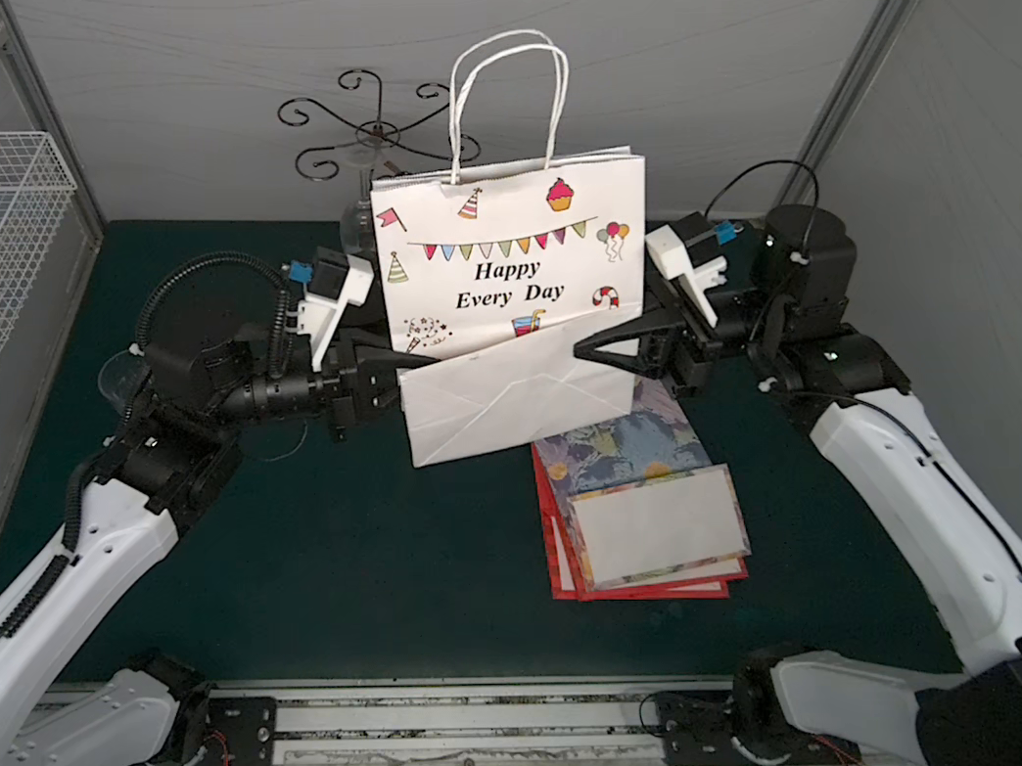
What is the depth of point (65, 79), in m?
1.040
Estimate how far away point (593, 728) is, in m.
0.769
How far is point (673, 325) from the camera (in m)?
0.587
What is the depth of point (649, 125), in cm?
110.6
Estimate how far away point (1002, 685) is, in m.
0.396
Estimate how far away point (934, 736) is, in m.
0.452
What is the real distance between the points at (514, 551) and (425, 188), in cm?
53.5
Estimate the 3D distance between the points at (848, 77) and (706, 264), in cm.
69.7
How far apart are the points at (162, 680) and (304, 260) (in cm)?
41.1
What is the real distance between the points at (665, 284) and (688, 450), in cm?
40.7
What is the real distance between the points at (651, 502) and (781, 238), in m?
0.435
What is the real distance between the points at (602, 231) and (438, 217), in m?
0.128
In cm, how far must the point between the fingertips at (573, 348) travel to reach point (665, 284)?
9.7
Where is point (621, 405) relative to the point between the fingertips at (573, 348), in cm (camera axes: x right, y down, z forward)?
5.8, 5.7, 5.9
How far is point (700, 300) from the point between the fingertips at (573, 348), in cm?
10.8
